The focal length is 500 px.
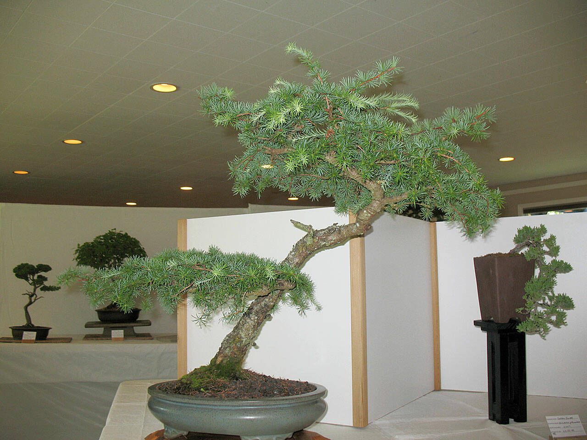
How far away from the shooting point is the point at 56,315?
4484 millimetres

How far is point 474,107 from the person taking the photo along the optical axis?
301cm

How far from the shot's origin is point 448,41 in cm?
213

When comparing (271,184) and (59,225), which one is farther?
(59,225)

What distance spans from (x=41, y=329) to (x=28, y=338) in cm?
9

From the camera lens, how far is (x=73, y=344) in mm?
3102

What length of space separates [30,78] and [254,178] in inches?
83.5

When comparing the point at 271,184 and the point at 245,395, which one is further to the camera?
the point at 271,184

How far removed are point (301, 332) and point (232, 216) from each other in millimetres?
478

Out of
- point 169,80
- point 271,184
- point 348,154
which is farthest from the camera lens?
point 169,80

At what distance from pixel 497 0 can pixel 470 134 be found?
4.14 feet

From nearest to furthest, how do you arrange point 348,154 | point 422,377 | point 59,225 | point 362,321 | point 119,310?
1. point 348,154
2. point 362,321
3. point 422,377
4. point 119,310
5. point 59,225

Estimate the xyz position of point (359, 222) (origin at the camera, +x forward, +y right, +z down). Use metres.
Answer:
(0.89, 0.12, 0.01)

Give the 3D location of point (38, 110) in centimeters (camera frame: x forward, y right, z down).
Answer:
(304, -156, -67)

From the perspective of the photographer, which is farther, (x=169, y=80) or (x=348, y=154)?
(x=169, y=80)

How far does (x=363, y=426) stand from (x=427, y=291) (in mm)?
683

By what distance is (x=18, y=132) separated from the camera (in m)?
3.47

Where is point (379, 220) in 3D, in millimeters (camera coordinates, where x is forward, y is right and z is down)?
(1649, 284, 1)

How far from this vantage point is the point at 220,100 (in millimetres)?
830

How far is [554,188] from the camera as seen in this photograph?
5527 mm

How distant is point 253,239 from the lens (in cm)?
171

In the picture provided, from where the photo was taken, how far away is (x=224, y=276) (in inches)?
30.3

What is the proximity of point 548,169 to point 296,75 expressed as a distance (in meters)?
3.68
